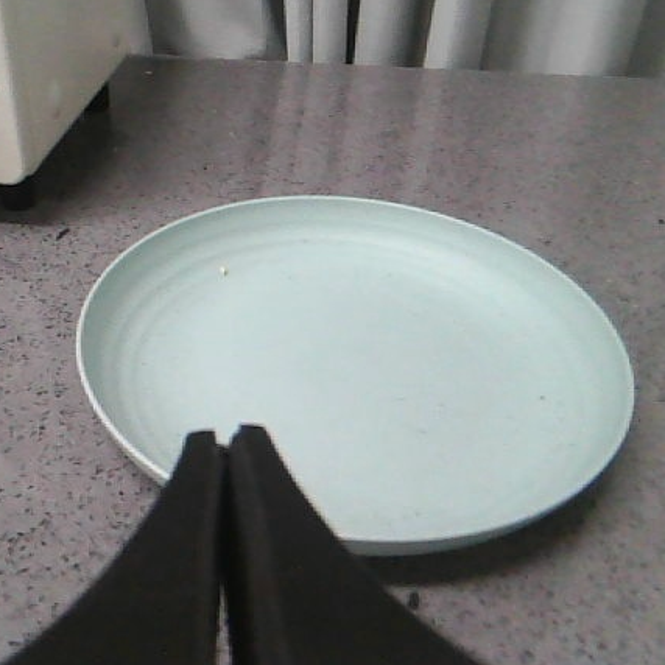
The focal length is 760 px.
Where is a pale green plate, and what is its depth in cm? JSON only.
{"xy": [438, 383], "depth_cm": 29.4}
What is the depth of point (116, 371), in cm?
28.9
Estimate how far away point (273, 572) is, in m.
0.076
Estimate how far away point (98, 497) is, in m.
0.249
